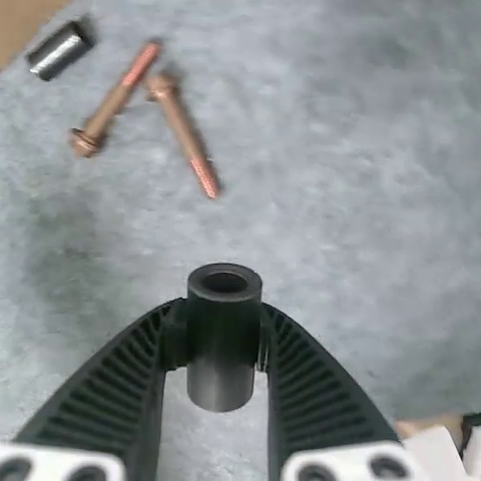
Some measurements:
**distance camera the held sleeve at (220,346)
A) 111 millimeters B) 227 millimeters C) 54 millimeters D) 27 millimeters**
A

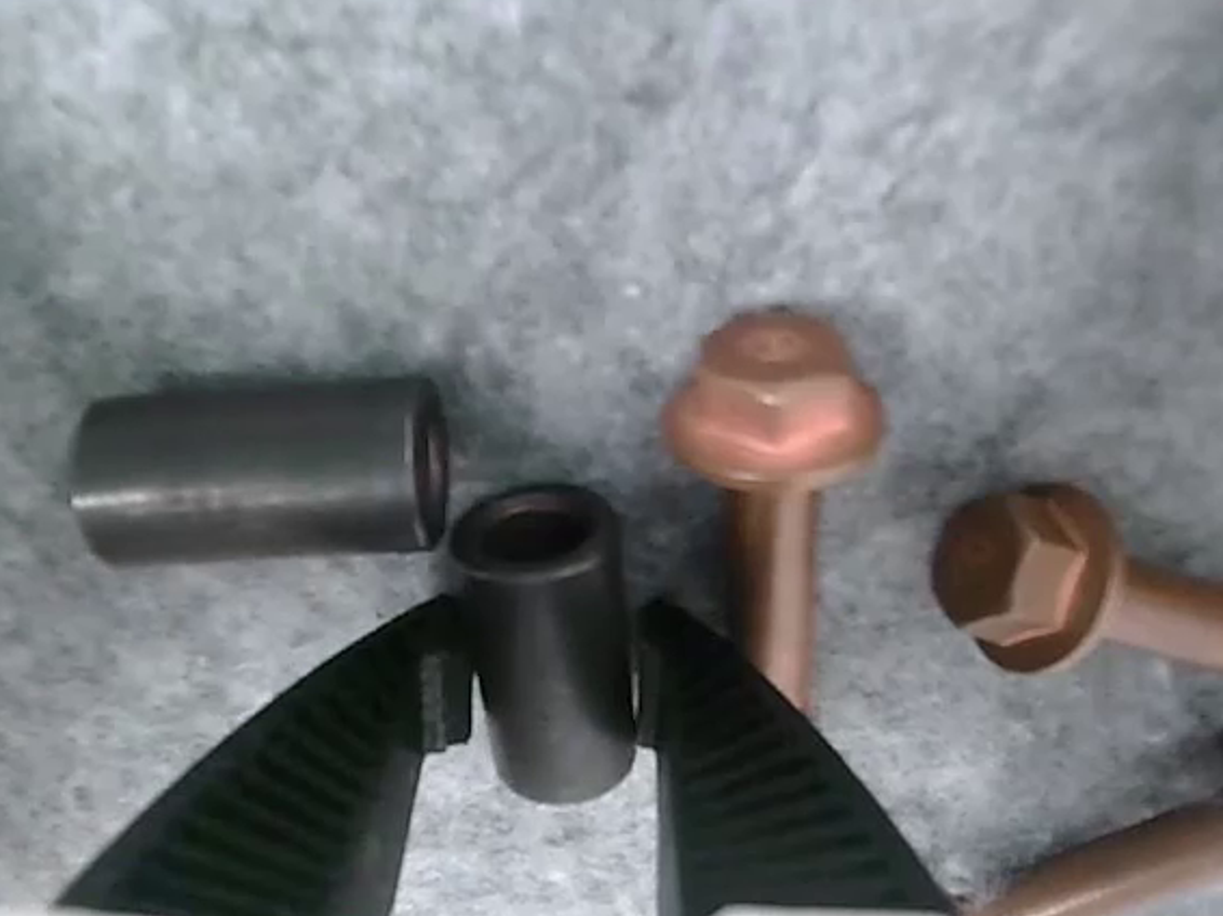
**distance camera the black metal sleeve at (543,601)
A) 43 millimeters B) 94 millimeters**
B

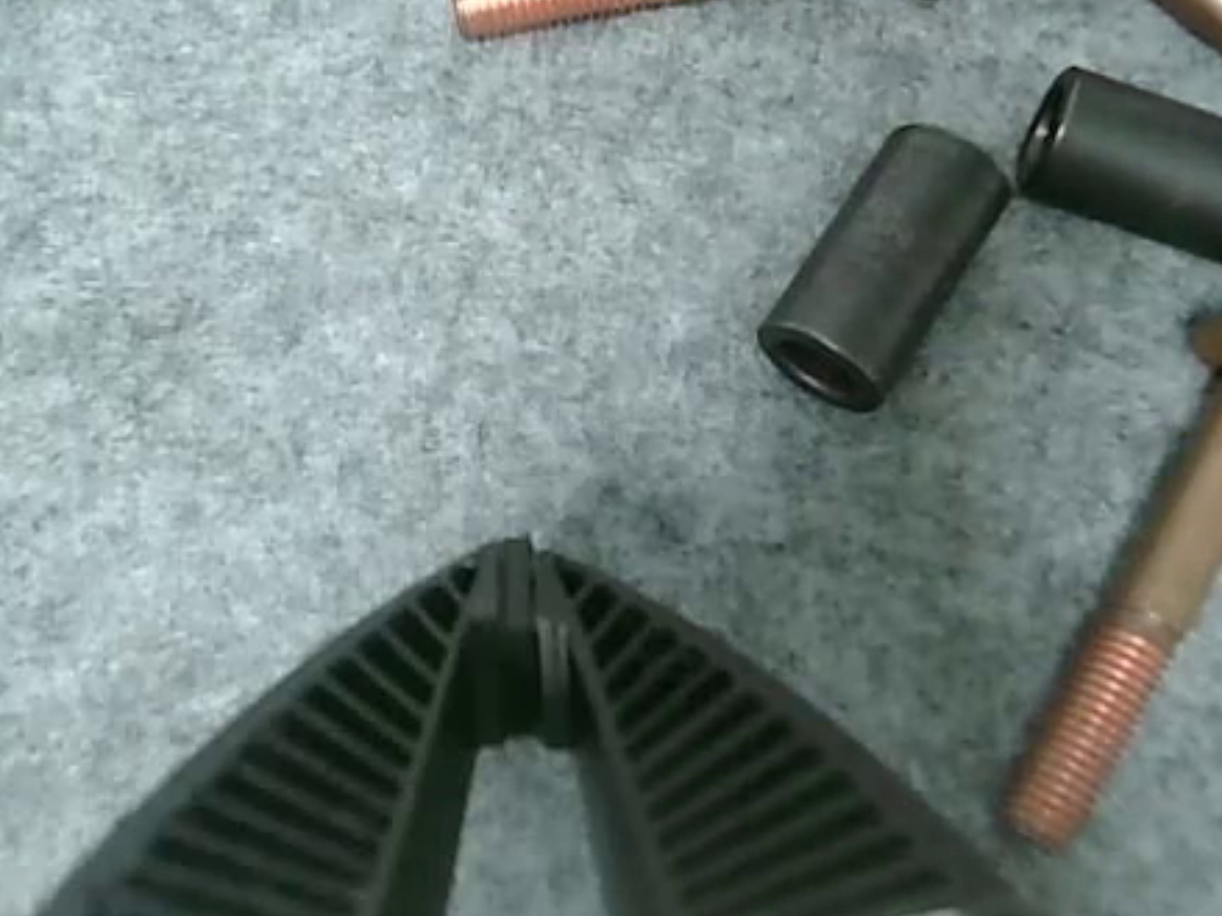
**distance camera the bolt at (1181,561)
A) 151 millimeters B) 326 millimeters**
A

